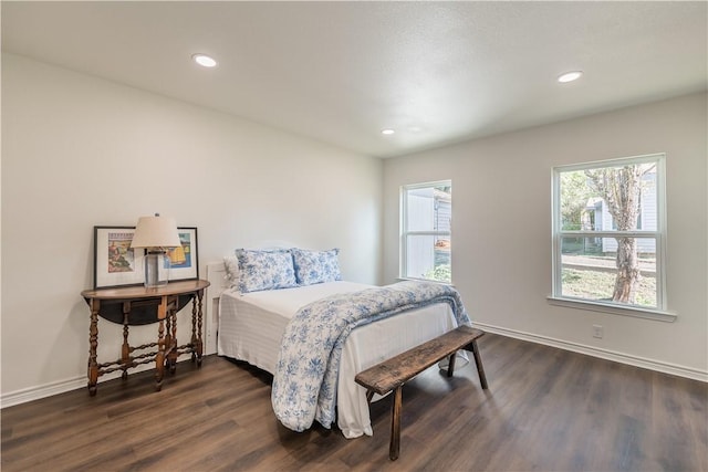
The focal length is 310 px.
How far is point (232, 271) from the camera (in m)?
3.107
